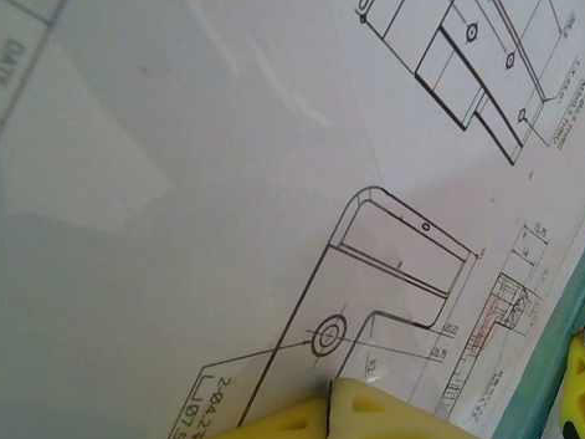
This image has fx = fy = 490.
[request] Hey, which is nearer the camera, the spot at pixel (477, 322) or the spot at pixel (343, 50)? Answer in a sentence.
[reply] The spot at pixel (343, 50) is the nearer one.
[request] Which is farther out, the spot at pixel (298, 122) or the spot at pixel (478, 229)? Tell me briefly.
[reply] Farther: the spot at pixel (478, 229)
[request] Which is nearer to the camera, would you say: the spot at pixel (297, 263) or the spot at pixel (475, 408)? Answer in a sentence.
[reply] The spot at pixel (297, 263) is in front.
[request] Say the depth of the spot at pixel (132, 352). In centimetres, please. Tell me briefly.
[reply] 6.2cm.
